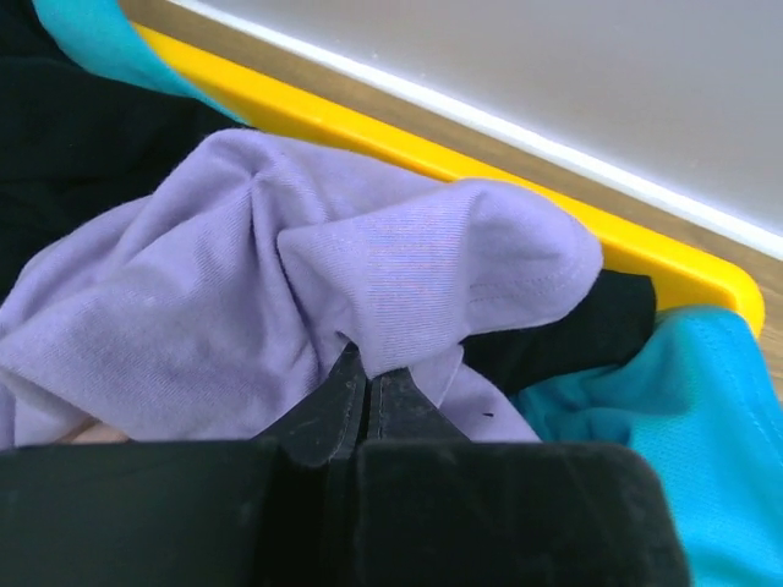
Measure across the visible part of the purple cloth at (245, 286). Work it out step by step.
Real span ≈ 16.6 cm
Endpoints: (15, 288), (591, 283)
Span in pixels = √((591 - 15)² + (288 - 283)²) = 576 px
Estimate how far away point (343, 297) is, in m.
0.116
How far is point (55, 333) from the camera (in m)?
0.106
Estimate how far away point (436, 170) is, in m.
0.172
